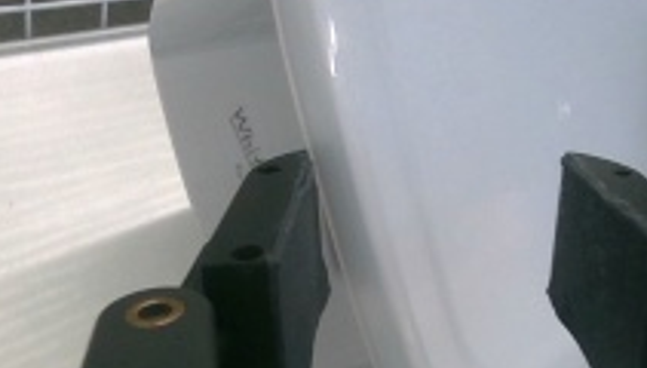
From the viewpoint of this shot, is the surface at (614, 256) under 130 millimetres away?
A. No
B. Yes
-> B
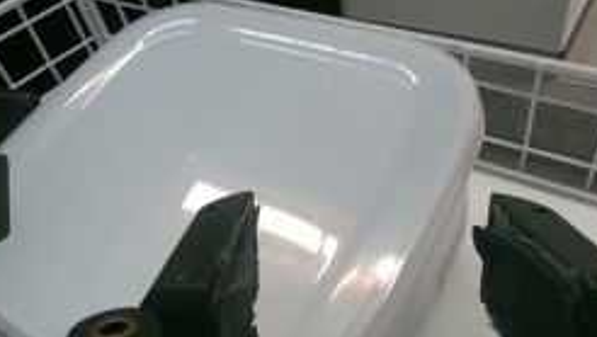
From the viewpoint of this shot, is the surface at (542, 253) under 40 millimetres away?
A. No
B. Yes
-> A
